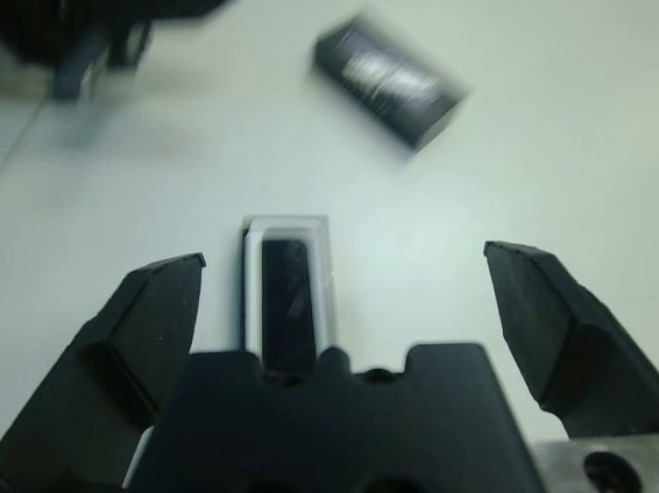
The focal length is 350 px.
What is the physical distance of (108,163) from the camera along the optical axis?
0.222 metres

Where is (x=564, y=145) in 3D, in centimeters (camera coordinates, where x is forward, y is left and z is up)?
(27.3, -18.7, 8.0)

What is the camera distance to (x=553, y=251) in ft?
0.764

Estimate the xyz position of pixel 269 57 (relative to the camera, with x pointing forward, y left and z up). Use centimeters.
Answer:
(27.3, 4.5, 14.2)

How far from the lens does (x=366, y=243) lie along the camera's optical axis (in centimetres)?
22.0

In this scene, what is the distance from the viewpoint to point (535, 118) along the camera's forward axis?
282 millimetres

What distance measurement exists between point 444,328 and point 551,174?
155 millimetres

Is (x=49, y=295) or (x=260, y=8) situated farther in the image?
(x=260, y=8)

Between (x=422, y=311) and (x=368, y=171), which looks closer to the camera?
(x=422, y=311)

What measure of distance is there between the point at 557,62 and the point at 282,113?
0.836 feet

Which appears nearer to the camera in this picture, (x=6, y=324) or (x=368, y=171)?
(x=6, y=324)

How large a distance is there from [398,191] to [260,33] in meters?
0.168

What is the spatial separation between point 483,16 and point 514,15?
34 millimetres

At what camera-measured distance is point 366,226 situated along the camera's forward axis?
226 mm

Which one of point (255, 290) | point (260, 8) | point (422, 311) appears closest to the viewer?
point (255, 290)

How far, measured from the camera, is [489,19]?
0.324 m

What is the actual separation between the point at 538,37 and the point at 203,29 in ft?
0.962

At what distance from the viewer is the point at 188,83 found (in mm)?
254

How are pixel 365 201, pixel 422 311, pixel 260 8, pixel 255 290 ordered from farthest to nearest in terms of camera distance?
pixel 260 8 > pixel 365 201 > pixel 422 311 > pixel 255 290

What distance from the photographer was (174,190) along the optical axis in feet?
0.721

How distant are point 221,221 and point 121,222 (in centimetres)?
5.6

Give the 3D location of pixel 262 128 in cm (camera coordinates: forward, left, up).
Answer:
(24.6, 4.6, 8.1)

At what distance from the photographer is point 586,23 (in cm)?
34.1
